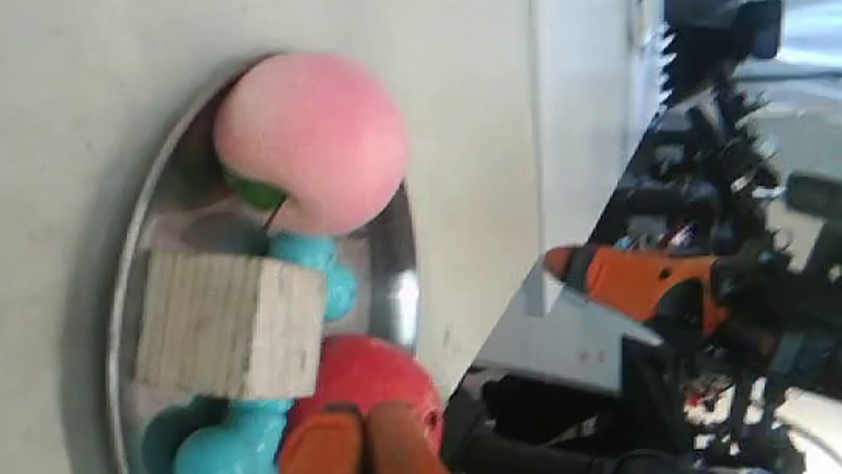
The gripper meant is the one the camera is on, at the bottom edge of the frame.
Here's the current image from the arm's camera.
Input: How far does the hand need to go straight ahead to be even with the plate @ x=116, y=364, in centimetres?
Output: 11.8 centimetres ahead.
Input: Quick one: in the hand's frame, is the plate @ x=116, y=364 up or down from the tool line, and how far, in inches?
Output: It's 1.9 inches down in the gripper's frame.
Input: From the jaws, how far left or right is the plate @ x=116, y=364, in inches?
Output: It's 3.2 inches to the left.
